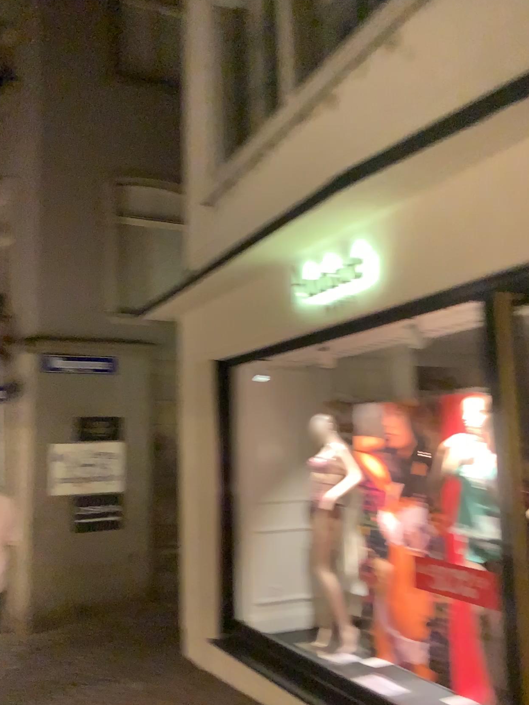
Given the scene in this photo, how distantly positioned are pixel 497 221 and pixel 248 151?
2.63 meters

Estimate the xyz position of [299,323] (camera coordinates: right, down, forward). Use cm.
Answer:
(22, -18, 422)

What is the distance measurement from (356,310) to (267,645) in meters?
2.52

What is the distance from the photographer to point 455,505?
3634 millimetres

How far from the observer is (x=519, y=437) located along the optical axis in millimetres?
2950

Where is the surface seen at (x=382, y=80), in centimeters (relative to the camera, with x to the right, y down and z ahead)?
(60, -139, 349)

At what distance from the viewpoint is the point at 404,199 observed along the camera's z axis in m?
3.24

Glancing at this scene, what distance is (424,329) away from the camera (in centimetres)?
352

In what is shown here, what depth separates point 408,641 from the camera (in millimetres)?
4421

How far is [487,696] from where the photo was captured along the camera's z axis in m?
3.41

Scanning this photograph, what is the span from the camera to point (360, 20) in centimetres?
415

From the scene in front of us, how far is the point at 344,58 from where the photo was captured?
12.5 feet

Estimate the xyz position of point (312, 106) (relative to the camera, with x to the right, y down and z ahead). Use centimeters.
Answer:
(29, -149, 413)

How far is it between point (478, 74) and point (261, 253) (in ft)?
5.37

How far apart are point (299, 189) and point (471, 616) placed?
270 cm

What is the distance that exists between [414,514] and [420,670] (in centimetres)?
102

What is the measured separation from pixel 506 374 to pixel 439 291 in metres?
0.52

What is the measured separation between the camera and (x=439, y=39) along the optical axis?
3112 millimetres
